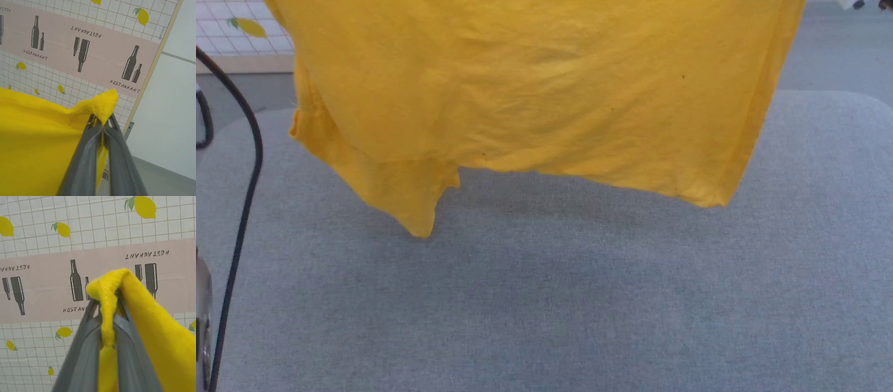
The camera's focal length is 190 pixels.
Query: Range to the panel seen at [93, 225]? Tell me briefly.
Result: Roughly 73 cm from the viewpoint.
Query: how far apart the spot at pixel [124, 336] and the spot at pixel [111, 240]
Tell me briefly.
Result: They're about 71 cm apart.
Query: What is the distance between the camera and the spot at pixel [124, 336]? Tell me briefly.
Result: 7 cm, roughly.
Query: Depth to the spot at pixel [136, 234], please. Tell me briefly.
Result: 72 cm or so.
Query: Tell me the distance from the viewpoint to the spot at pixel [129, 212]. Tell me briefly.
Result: 70 cm, roughly.
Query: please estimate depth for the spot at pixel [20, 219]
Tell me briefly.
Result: Somewhere near 76 cm.
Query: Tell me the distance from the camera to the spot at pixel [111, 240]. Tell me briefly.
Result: It's roughly 74 cm from the lens.
